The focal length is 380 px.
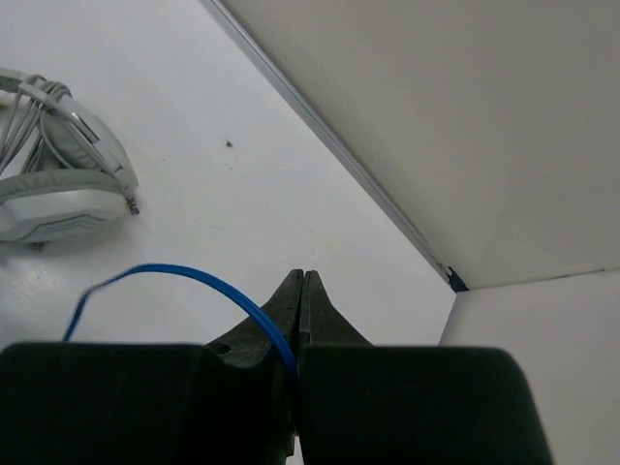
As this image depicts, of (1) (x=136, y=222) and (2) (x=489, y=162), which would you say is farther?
(2) (x=489, y=162)

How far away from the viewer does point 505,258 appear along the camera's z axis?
70.3 centimetres

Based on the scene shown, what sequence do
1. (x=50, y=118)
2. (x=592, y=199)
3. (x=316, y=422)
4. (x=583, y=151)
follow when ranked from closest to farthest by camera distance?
1. (x=316, y=422)
2. (x=50, y=118)
3. (x=583, y=151)
4. (x=592, y=199)

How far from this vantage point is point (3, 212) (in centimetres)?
32.9

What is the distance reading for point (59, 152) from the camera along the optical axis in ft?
1.213

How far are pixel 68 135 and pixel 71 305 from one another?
18.3 centimetres

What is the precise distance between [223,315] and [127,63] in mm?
362

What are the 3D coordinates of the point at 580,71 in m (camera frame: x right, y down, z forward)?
(0.309, -0.187, 0.444)

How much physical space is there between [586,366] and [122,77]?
74.1cm

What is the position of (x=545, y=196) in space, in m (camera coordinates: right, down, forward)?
(0.347, -0.051, 0.576)

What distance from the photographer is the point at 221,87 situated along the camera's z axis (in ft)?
1.912

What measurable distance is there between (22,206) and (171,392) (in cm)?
38.4

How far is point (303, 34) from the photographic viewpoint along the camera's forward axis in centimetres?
60.8

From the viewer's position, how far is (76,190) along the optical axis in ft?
1.129

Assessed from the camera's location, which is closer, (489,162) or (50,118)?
(50,118)

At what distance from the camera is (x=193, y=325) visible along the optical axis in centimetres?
47.9

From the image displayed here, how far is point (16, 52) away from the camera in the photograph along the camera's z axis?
436mm
